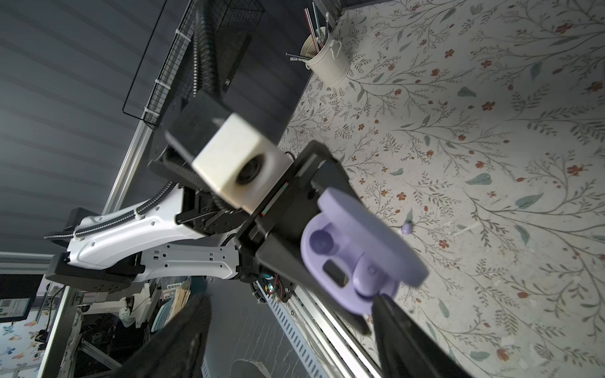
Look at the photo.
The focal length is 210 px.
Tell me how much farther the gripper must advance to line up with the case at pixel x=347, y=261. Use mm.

26

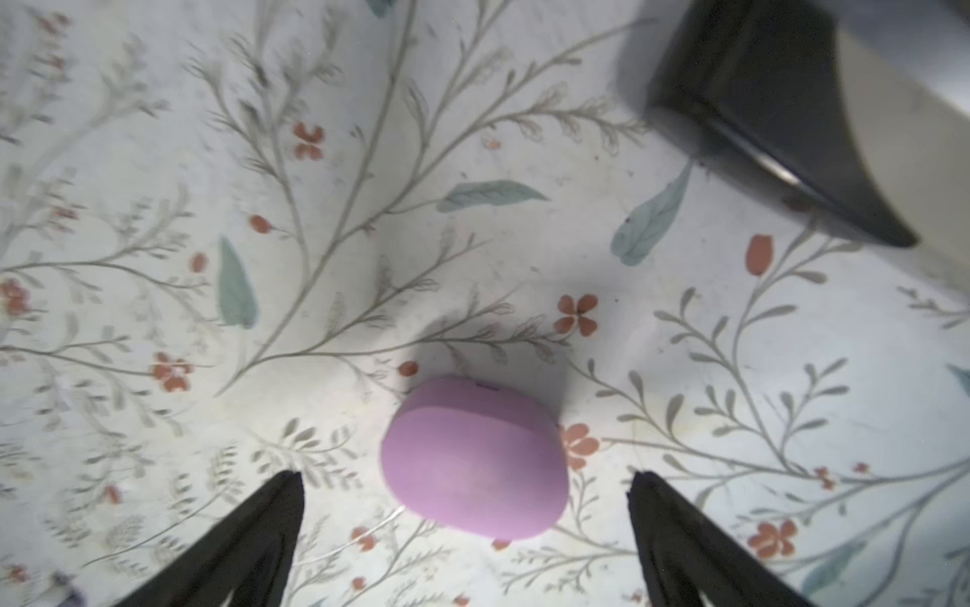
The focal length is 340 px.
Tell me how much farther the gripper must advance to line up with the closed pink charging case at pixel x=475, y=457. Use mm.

9

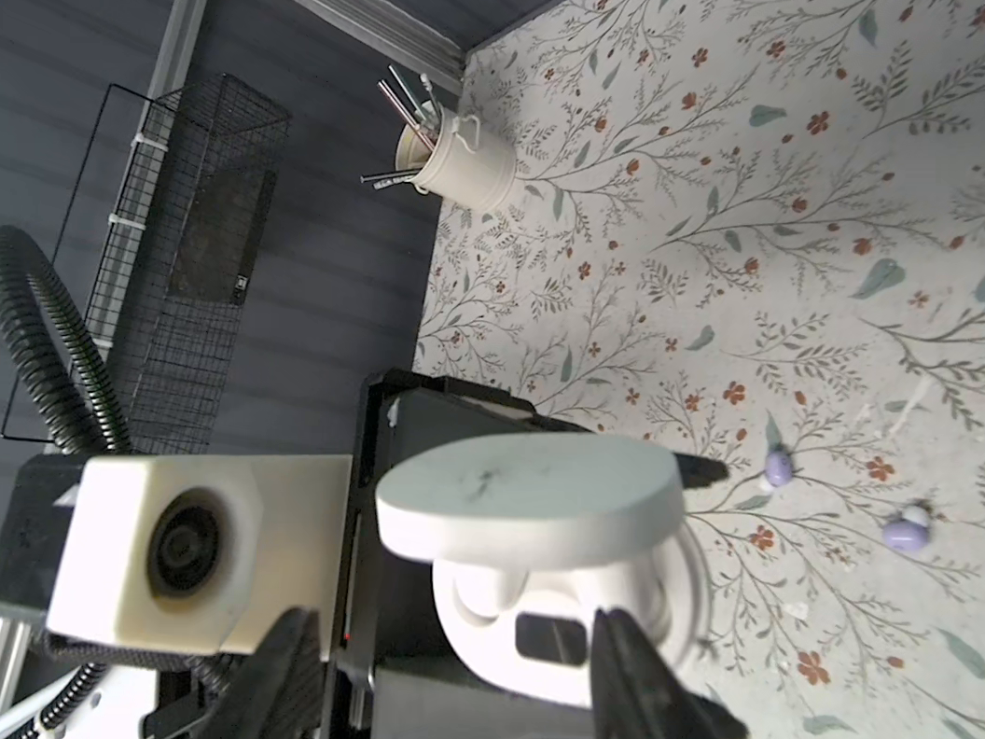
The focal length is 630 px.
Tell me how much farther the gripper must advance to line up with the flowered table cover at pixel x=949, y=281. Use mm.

285

